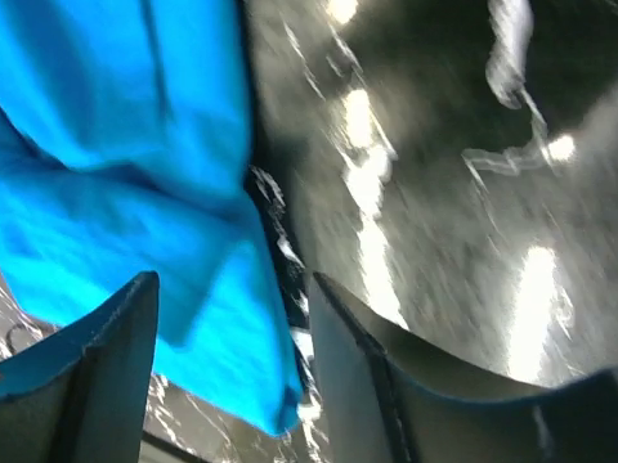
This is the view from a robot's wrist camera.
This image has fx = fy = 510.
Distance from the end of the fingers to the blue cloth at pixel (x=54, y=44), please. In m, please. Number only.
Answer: 0.092
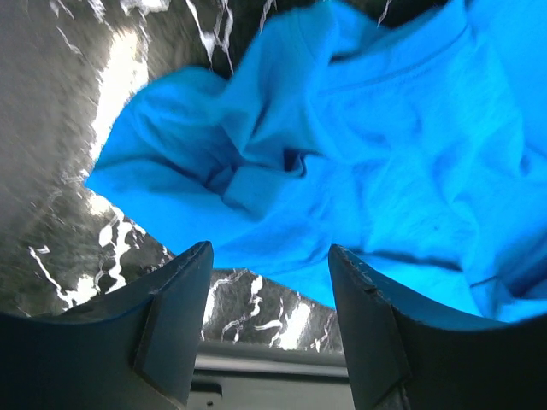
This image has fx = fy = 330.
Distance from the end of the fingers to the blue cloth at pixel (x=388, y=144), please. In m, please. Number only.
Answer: 0.118
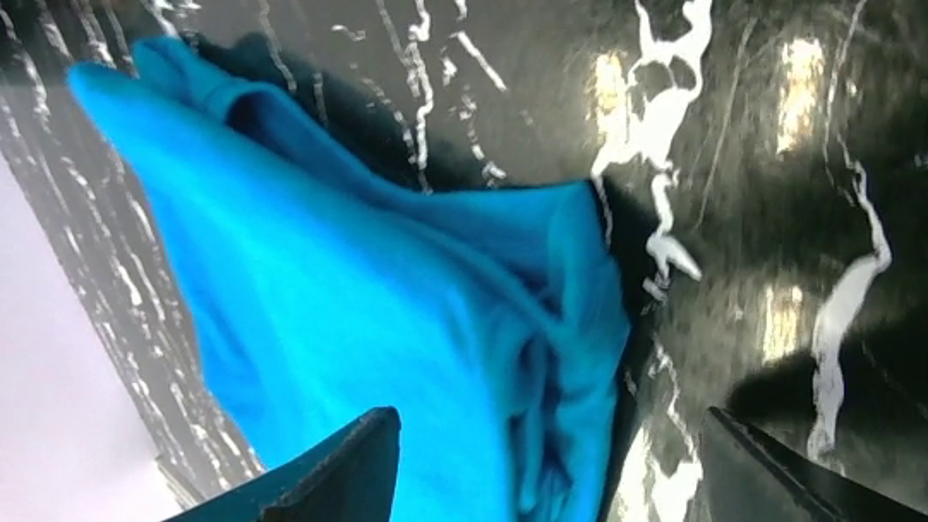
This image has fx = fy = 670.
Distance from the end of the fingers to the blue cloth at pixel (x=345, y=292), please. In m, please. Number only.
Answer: 0.069
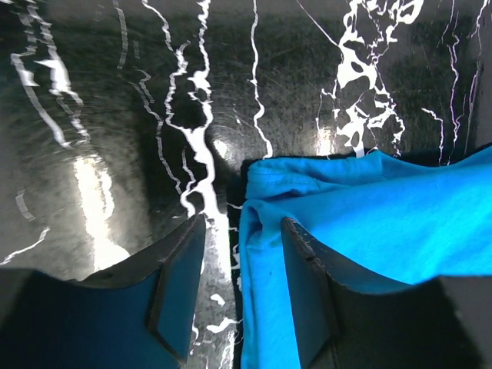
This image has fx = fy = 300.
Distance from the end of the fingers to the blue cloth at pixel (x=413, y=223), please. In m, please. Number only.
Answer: 0.102
